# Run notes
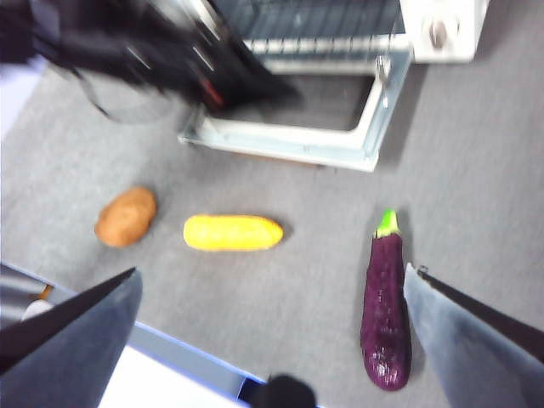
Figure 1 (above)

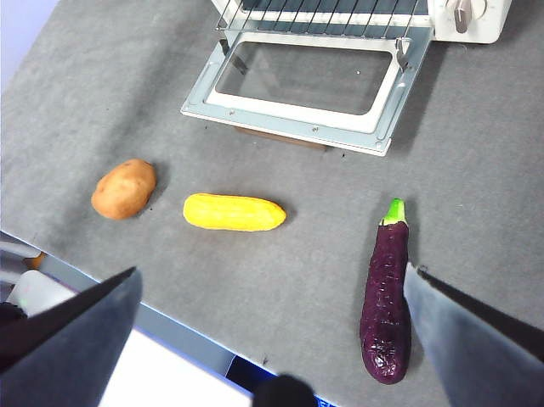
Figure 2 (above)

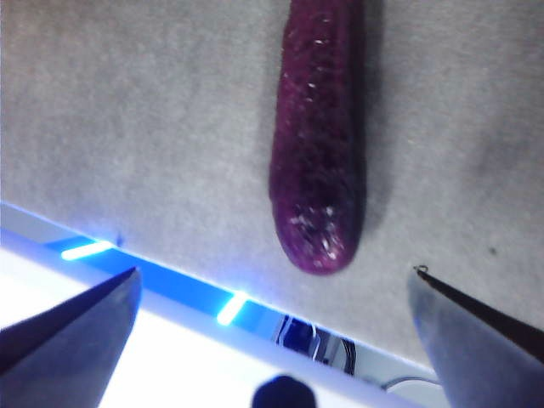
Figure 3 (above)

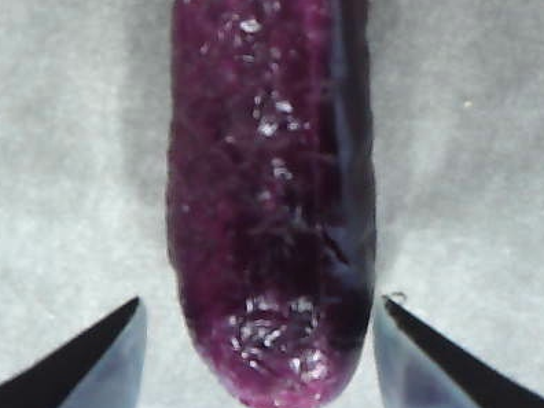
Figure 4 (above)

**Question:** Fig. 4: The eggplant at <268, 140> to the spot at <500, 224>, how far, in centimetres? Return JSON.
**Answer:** {"result_cm": 7.5}

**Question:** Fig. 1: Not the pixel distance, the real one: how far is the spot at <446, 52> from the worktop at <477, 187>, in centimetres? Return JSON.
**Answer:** {"result_cm": 15.4}

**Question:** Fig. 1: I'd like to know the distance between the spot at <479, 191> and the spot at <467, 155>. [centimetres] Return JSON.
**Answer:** {"result_cm": 4.4}

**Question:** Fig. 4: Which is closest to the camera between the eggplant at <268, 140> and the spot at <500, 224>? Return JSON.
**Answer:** {"result": "eggplant at <268, 140>"}

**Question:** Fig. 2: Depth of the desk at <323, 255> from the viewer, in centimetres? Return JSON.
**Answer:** {"result_cm": 42.5}

